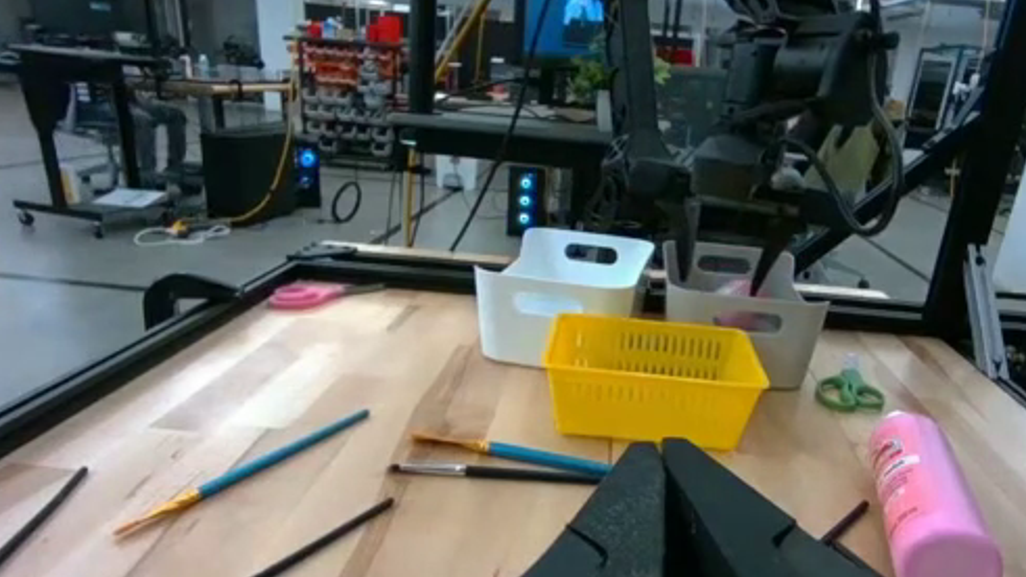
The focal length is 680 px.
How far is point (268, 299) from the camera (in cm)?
67.4
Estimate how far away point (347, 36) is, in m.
4.092
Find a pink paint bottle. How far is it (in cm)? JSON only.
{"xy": [943, 544], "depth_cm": 32.3}
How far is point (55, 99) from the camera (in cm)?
330.3
